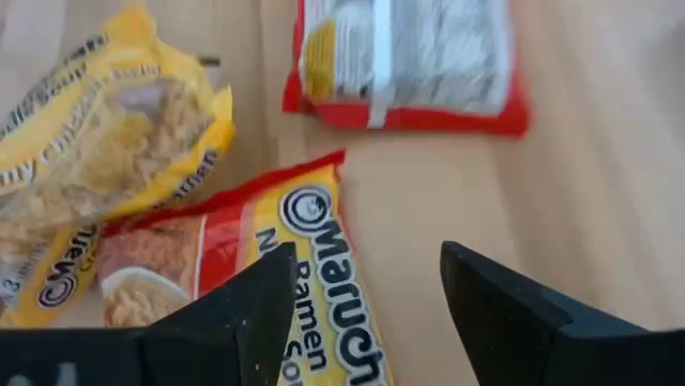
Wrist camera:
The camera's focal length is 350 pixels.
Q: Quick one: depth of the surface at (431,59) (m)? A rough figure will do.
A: The surface at (431,59) sits about 0.16 metres away.
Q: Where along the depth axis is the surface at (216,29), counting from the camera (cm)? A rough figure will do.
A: Somewhere near 22 centimetres.
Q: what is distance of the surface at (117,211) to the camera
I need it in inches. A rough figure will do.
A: Roughly 6 inches.
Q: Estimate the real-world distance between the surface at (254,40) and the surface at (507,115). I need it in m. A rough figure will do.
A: I'd say 0.15 metres.
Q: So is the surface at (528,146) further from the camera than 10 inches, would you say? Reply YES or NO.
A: NO
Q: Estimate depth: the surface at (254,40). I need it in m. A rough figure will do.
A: 0.21 metres or so.
